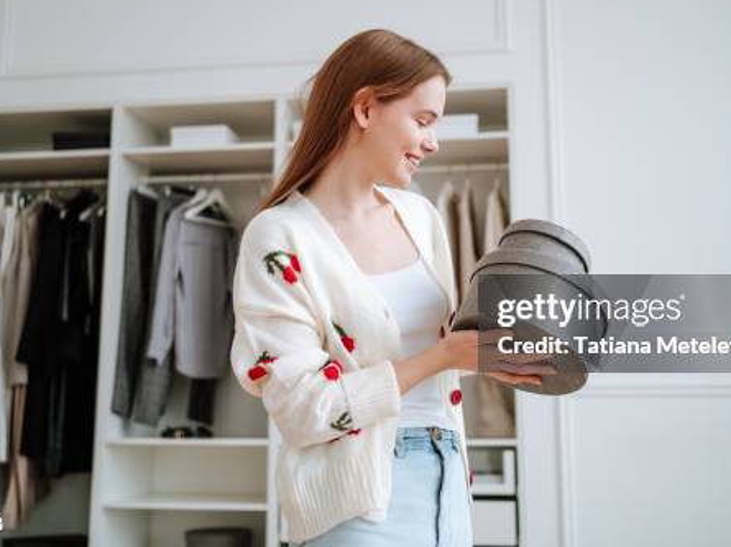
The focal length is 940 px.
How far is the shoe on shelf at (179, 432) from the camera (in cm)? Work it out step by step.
Edge pixels: (160, 433), (195, 433)
Real size ≈ 13.2 cm
Size in pixels = 195 - 160 = 35 px
Distance = focal length × real size / size in pixels = 940 × 13.2 / 35 = 354.5 cm
